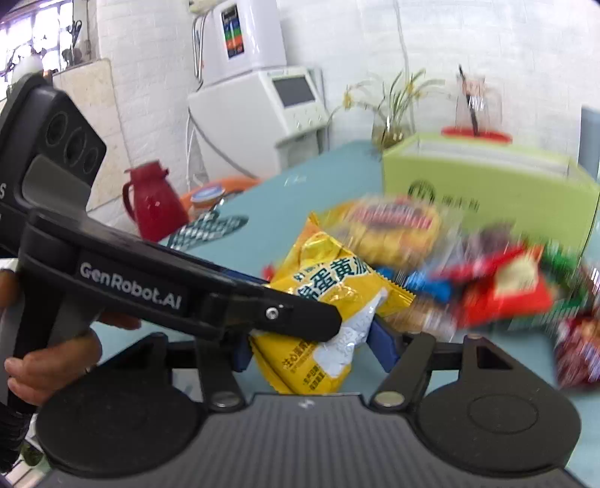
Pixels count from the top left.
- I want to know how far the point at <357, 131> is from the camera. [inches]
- Around 33.6 in.
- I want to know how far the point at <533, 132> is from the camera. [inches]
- Around 20.5 in.
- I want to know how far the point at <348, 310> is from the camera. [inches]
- Around 4.7 in.
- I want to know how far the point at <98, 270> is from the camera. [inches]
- Around 2.4 in.
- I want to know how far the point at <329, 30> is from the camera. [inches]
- Around 27.5 in.
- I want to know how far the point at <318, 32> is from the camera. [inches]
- Around 28.3 in.
